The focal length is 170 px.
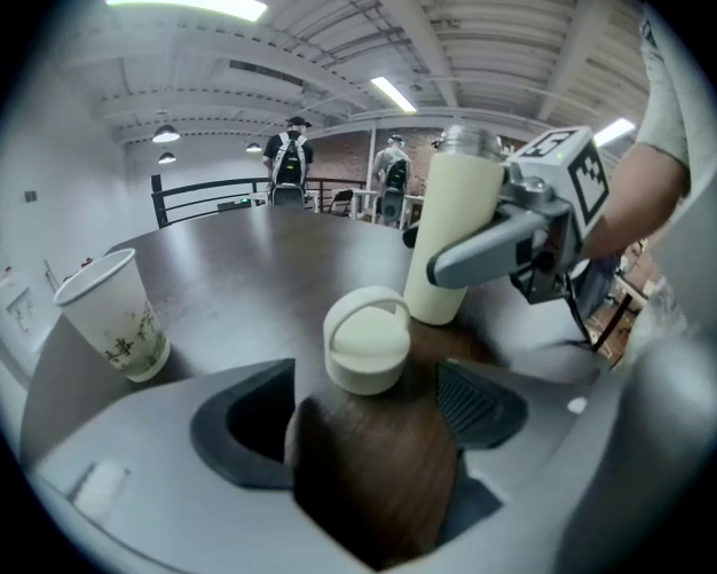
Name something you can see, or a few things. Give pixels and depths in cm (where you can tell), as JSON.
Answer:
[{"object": "bottle", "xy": [454, 238], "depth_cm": 12.2}, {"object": "lid", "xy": [368, 341]}]

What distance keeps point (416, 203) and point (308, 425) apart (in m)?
3.916

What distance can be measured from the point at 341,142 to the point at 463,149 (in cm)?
526.9

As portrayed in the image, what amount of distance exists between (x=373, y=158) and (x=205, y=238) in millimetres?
4441

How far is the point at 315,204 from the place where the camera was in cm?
229.4

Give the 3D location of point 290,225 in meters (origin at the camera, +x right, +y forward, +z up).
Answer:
(-0.205, 0.482, 0.185)

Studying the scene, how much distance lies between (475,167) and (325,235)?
0.356 metres

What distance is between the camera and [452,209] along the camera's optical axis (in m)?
0.114

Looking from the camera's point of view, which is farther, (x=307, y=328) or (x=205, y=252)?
(x=205, y=252)

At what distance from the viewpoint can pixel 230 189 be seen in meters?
4.429

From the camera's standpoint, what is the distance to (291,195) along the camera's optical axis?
4.782 ft

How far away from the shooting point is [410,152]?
312.9 centimetres

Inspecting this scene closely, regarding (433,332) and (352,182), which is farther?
(352,182)

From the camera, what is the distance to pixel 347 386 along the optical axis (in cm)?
10.8

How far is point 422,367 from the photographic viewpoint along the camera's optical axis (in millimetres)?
130

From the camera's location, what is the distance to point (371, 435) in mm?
86

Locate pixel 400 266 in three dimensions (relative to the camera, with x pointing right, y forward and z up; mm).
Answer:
(72, 291, 36)
